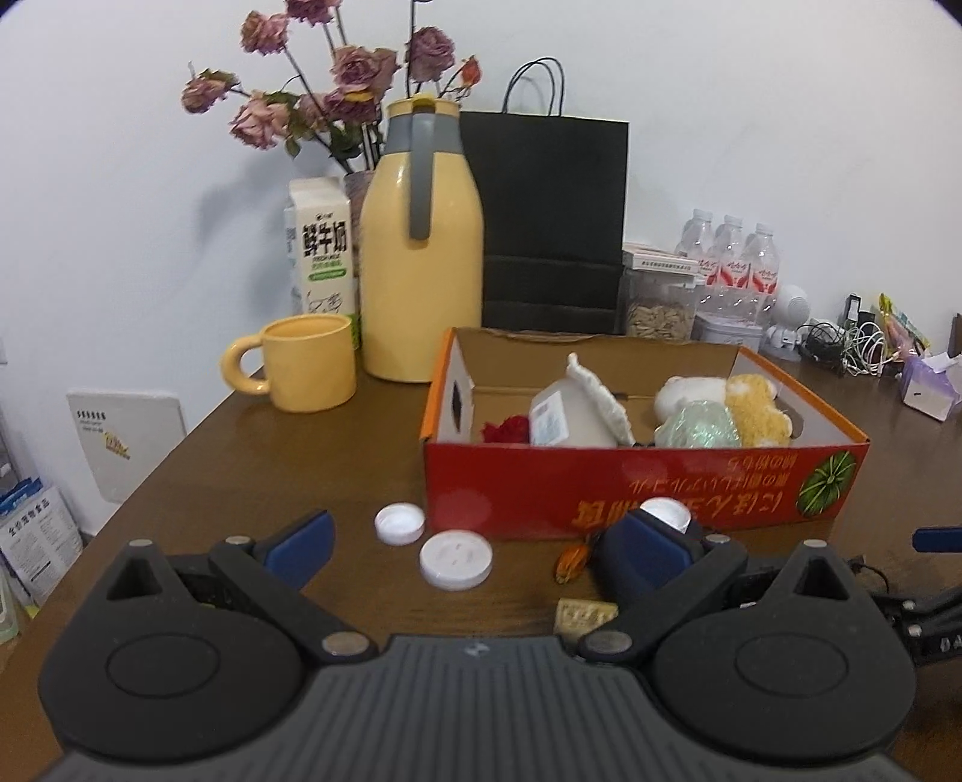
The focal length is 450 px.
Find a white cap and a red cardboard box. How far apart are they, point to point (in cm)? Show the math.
White cap: at (456, 557), depth ≈ 23.7 cm
Red cardboard box: at (496, 489), depth ≈ 24.4 cm
Offset in the image plane ≈ 4.4 cm
Depth offset = 24.4 - 23.7 = 0.7 cm
Distance = √(offset in the image plane² + depth offset²) = √(4.4² + 0.7²) = 4.5 cm
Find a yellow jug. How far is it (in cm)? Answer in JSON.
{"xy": [422, 224], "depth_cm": 39.6}
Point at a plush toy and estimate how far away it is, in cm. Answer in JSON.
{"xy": [763, 424], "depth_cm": 31.1}
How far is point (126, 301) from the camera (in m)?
0.694
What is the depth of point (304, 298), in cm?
51.8
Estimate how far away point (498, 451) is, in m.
0.232
